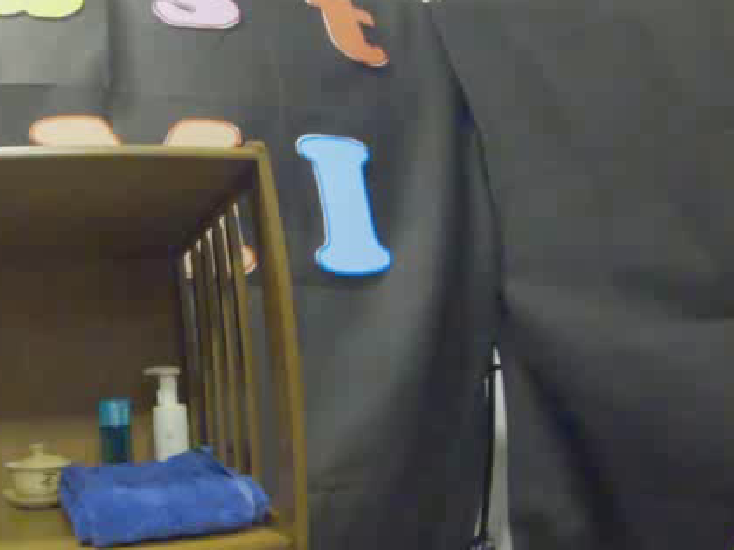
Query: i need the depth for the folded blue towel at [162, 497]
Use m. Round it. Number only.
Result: 0.42
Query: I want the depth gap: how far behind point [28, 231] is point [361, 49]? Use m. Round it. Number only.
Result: 0.69
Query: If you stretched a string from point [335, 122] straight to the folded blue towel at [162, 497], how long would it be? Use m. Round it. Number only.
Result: 0.93
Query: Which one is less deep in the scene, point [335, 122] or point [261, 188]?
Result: point [261, 188]
